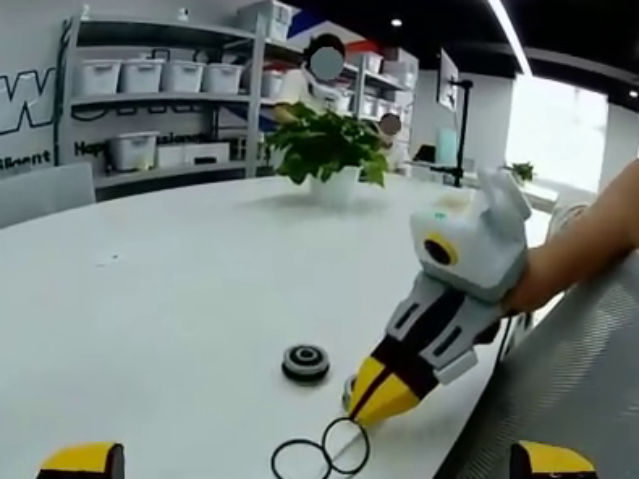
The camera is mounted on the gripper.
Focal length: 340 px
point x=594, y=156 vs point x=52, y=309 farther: point x=594, y=156
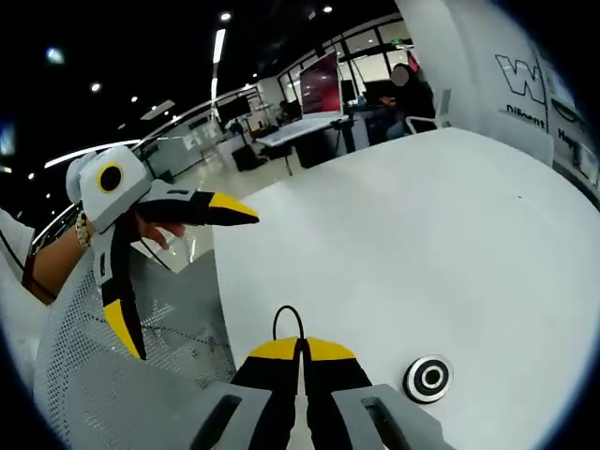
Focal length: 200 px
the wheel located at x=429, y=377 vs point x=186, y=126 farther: point x=186, y=126
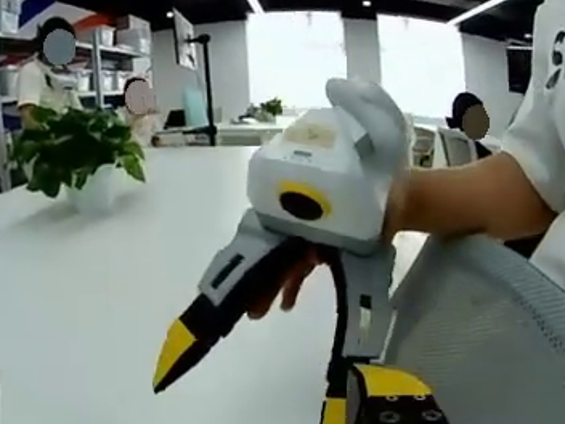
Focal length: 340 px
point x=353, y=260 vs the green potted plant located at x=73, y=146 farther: green potted plant located at x=73, y=146
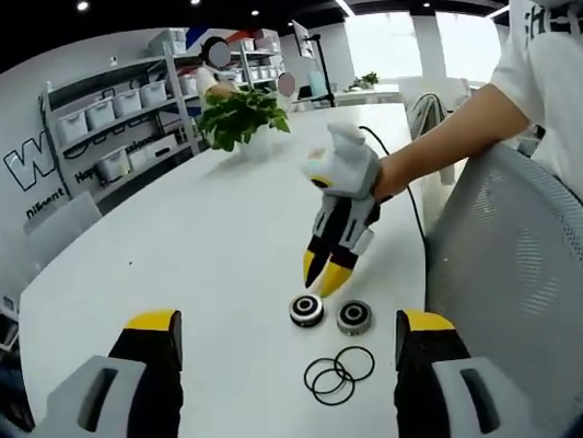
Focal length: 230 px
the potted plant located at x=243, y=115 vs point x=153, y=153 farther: point x=153, y=153
